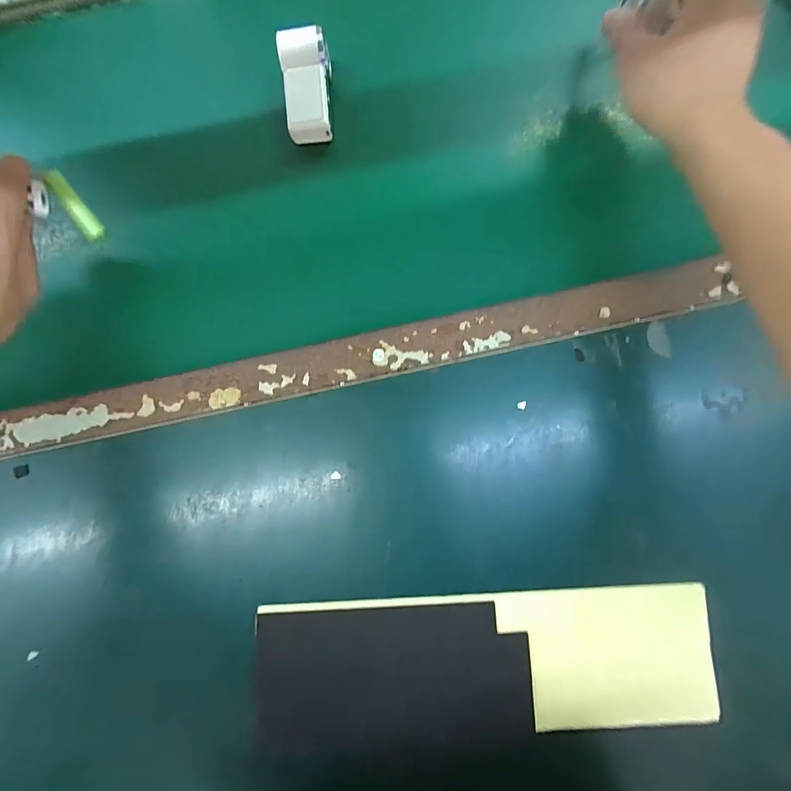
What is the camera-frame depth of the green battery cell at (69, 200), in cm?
31.7
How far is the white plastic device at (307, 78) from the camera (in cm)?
36.3
